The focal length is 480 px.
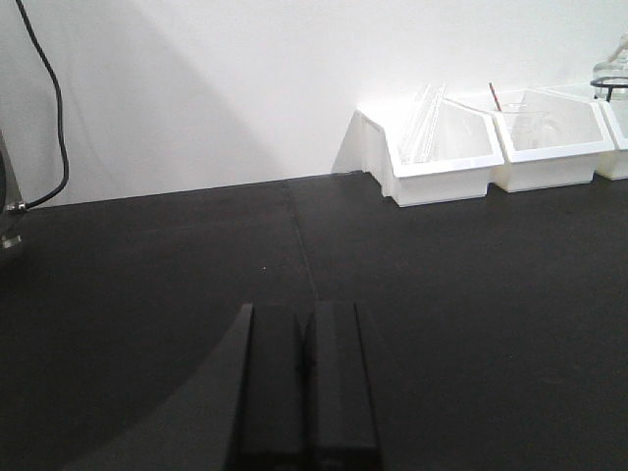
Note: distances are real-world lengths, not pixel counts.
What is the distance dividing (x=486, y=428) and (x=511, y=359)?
0.260 ft

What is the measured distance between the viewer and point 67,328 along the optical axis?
0.48 m

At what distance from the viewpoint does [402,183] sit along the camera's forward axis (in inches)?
26.47

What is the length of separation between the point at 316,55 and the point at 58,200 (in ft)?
1.65

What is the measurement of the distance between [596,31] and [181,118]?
732mm

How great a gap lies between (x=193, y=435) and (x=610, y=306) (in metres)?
0.47

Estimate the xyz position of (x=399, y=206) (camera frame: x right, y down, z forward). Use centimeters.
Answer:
(13.9, -0.9, 69.5)

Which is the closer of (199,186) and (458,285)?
(458,285)

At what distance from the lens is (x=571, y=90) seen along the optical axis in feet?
2.83

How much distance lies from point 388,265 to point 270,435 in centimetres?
47.4

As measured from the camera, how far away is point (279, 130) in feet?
2.76

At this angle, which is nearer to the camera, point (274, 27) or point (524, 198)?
point (524, 198)

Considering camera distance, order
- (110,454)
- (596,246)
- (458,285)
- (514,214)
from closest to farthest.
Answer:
(110,454), (458,285), (596,246), (514,214)

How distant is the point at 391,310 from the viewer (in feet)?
1.50

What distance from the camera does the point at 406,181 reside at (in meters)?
0.67

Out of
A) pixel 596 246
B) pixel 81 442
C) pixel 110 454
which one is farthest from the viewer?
pixel 596 246

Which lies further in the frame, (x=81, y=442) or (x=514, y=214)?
(x=514, y=214)

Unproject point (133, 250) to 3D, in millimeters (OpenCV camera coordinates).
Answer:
(-222, 50, 638)

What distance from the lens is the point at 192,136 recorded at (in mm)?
829

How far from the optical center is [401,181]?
26.28 inches

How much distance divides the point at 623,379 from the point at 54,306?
521 mm

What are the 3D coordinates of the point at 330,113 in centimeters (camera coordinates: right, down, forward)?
(4.7, -17.3, 84.2)

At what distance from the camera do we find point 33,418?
362mm
